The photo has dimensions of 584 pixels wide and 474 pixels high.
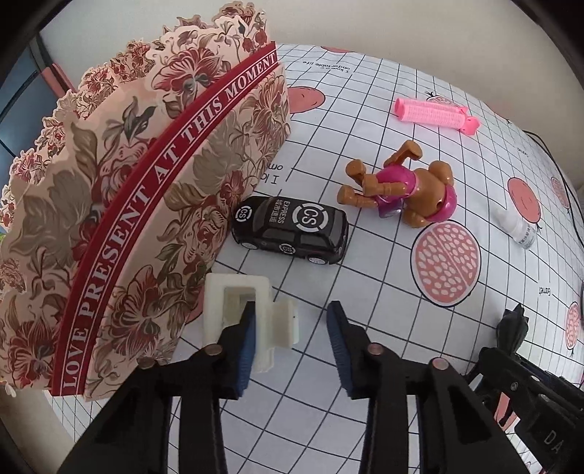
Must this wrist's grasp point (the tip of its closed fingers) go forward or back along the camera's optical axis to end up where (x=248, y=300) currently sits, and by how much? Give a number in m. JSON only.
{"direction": "back", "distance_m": 0.019}

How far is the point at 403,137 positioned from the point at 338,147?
0.068 meters

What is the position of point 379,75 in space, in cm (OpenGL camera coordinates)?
(12.0, 23.9, -21.7)

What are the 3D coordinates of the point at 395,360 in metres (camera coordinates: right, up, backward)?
(0.038, -0.040, -0.068)

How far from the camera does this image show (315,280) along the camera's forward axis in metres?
0.136

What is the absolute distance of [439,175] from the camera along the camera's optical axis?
0.362 feet

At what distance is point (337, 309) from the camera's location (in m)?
0.105

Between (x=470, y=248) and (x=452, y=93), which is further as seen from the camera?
(x=452, y=93)

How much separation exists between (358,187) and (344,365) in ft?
0.404

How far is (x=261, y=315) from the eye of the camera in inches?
4.15

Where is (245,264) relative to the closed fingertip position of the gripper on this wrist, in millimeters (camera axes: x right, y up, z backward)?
(-29, 26, -13)

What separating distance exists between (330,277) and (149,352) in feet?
0.387

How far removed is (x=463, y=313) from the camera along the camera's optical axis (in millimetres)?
118

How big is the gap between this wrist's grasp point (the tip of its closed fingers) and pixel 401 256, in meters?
0.080

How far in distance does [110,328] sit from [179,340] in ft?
0.217

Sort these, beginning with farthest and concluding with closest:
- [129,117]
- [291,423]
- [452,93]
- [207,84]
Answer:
[452,93]
[291,423]
[207,84]
[129,117]

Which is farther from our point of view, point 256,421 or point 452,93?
point 452,93

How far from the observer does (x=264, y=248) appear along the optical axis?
137 mm

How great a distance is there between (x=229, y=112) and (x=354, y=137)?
0.121m

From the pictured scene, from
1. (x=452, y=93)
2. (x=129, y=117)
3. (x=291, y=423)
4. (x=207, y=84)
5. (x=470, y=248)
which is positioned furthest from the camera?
(x=452, y=93)

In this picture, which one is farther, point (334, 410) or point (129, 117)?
point (334, 410)

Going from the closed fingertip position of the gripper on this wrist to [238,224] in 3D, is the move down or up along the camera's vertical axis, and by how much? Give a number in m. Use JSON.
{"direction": "up", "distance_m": 0.051}

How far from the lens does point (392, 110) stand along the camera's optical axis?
0.614 ft

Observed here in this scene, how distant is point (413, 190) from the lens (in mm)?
114

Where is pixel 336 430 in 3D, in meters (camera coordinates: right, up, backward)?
(0.028, -0.110, -0.102)

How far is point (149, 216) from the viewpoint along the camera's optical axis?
7.7 cm
